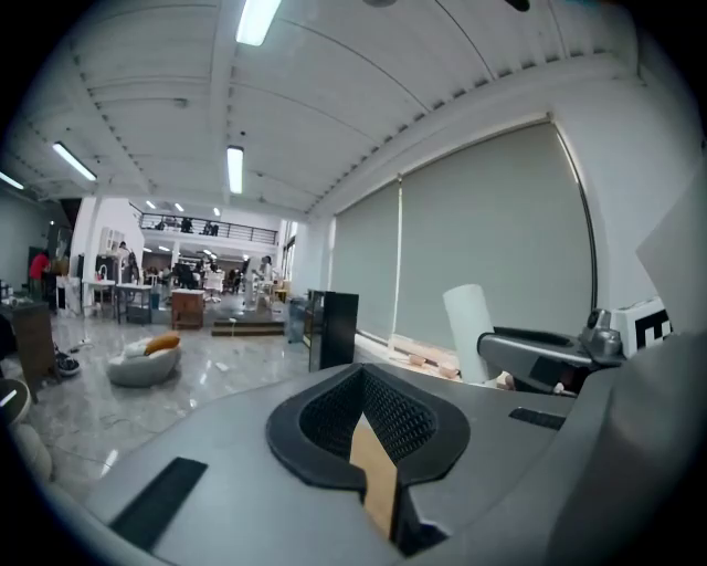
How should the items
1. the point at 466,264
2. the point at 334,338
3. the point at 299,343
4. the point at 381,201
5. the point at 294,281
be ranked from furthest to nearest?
the point at 294,281
the point at 299,343
the point at 381,201
the point at 334,338
the point at 466,264

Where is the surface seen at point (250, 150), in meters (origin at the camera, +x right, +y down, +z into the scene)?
(-1.507, -1.802, 1.706)

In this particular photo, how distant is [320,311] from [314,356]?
0.557 meters

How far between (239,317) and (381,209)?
358.7 centimetres

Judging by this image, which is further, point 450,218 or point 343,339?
point 343,339

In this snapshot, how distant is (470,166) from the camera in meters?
1.206

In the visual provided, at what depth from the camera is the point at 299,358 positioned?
2256 millimetres

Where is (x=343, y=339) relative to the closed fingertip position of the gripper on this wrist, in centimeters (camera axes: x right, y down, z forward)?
(-18.5, 56.6, 160.4)

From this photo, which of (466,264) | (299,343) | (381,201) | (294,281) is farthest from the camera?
(294,281)

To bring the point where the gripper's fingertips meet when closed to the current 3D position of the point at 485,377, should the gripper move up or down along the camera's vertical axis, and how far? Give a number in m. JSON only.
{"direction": "down", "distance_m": 0.043}

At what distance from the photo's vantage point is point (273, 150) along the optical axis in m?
1.790

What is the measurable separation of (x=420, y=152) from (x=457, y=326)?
6.701 ft

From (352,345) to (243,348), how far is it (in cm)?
186.3

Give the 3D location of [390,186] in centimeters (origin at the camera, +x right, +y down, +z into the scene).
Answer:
(41.5, -129.1, 206.5)

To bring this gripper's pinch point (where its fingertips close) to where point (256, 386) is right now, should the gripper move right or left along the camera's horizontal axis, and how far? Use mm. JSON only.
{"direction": "left", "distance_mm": 1083}

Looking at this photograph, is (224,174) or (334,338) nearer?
(334,338)

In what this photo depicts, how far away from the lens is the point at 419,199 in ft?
5.547

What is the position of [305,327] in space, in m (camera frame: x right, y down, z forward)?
(-1.000, 0.853, 2.943)

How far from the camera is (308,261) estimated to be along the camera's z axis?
3808 mm

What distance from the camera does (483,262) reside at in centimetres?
115.2

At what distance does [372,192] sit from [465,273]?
180.8 centimetres

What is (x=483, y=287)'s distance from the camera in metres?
1.143

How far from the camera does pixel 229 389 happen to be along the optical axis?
1.233 m

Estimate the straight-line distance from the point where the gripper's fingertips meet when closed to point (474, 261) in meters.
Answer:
1.458

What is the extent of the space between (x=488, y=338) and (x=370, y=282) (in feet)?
7.009

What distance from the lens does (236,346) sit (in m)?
2.259
